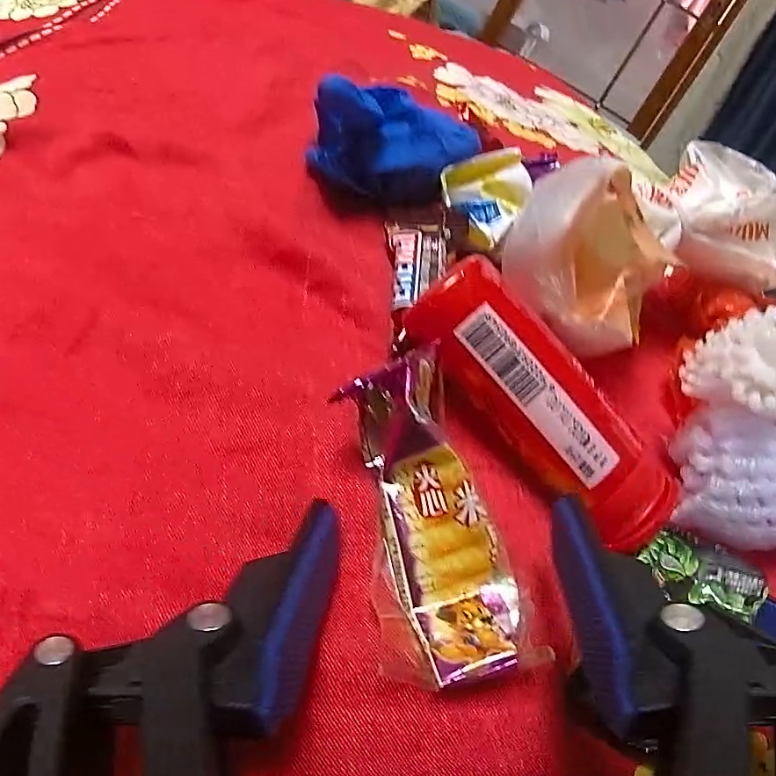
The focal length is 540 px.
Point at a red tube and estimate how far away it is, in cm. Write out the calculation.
Pixel: (528, 390)
Endpoints: (509, 441), (585, 372)
Size in the image = √((585 − 509)² + (441 − 372)²) = 103 px
Physical size ≈ 2.9 cm
Distance from the camera = focal length × physical size ÷ size in the image = 540 × 2.9 ÷ 103 = 15.2 cm
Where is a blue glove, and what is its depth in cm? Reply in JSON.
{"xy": [388, 135], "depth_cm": 20.0}
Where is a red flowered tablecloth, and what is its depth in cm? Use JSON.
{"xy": [45, 355], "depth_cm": 11.7}
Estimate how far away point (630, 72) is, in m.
1.984
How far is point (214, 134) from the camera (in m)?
0.208
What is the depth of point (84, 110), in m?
0.187
